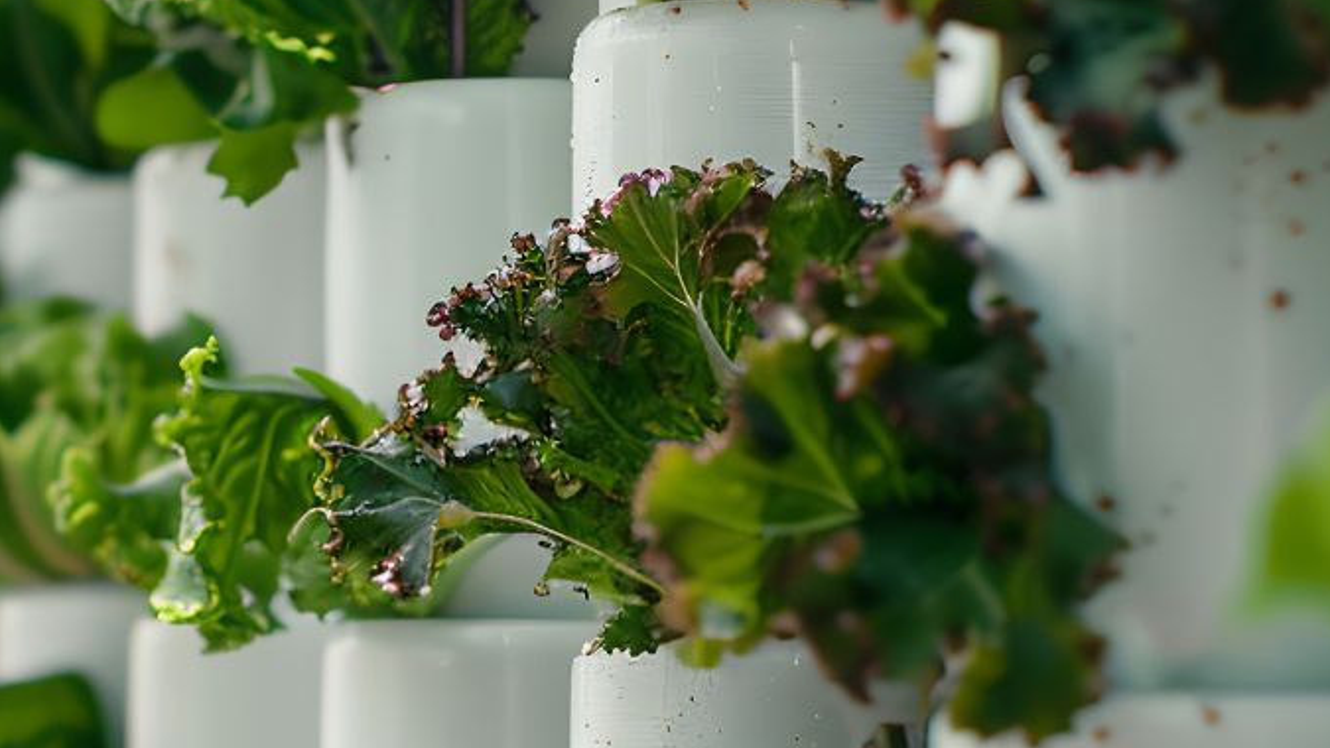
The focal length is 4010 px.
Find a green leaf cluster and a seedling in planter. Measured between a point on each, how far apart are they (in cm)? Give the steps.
Green leaf cluster: pixel (887, 491), depth ≈ 87.8 cm
Seedling in planter: pixel (753, 441), depth ≈ 87.2 cm
Offset in the image plane ≈ 3.2 cm
Depth offset = 87.8 - 87.2 = 0.6 cm
Distance = sqrt(offset in the image plane^2 + depth offset^2) = sqrt(3.2^2 + 0.6^2) = 3.3 cm
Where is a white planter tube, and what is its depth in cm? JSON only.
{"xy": [1234, 339], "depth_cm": 87.0}
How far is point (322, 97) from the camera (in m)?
1.225
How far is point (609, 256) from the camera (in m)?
1.046
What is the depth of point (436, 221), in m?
1.197
